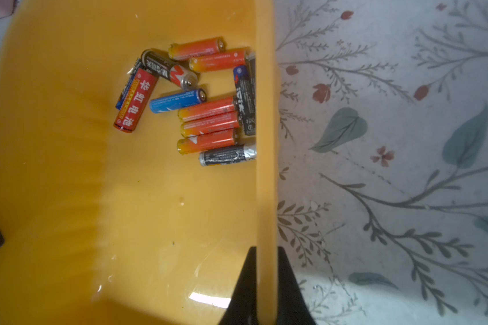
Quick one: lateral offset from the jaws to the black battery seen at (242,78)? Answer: 1.7 cm to the left
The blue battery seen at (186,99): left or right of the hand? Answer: Left
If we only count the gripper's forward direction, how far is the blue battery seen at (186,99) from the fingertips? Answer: Around 7.8 cm
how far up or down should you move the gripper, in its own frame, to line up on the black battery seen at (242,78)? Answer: 6.9 cm up
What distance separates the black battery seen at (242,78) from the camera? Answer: Around 12.9 cm
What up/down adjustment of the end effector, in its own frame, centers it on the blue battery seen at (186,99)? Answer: 5.5 cm up
